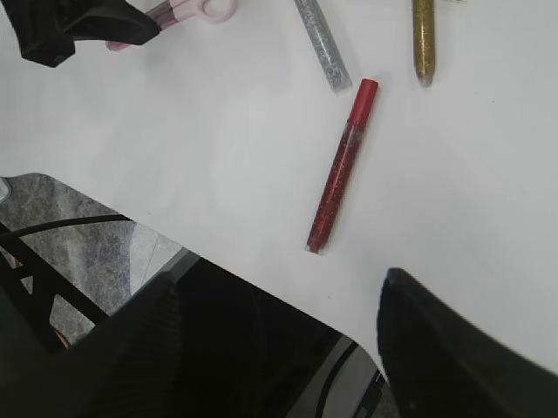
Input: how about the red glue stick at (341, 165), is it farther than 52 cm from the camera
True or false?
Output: False
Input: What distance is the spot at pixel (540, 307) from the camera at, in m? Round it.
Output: 0.28 m
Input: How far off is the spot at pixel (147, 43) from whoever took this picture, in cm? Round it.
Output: 37 cm
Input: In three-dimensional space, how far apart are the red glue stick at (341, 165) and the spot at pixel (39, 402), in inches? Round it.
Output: 10 in
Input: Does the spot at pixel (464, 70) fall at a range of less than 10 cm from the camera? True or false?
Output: False
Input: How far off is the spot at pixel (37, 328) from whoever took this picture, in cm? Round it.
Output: 45 cm
